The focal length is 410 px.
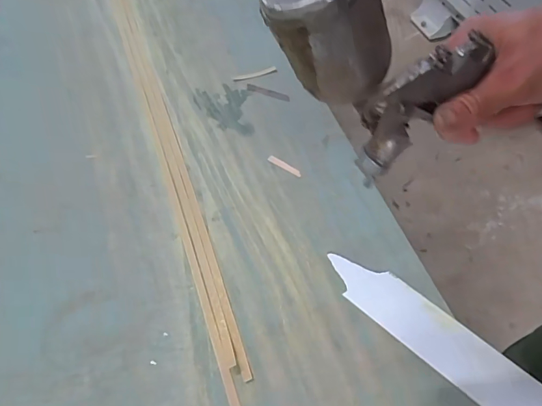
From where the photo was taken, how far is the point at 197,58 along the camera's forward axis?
3.226 feet

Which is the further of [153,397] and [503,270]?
[503,270]

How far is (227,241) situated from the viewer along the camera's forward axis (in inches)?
26.88

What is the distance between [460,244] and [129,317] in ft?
3.560

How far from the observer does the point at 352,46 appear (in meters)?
0.276

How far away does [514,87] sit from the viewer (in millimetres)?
267

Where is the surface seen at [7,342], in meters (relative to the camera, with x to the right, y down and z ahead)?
(-0.358, 0.194, 0.595)

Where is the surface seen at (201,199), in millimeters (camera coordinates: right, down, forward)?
(-119, -4, 735)

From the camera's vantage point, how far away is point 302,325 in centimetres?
59.1

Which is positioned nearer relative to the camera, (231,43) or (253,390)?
(253,390)

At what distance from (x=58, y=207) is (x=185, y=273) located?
0.267 m

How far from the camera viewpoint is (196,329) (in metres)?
0.597

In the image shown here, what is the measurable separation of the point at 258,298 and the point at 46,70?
70.2cm

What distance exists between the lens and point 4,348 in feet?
1.938

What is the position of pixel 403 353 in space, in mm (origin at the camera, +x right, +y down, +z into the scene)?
(187, 213, 550)

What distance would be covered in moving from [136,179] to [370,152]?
20.87 inches

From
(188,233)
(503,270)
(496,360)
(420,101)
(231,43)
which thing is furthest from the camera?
(503,270)

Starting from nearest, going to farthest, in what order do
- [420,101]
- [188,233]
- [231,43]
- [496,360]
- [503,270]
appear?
[420,101] < [496,360] < [188,233] < [231,43] < [503,270]

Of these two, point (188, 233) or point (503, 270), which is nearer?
point (188, 233)

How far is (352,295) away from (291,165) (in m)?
0.273

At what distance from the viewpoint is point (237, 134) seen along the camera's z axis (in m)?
0.822

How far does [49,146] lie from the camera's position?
835mm

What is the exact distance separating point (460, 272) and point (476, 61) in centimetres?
110.6
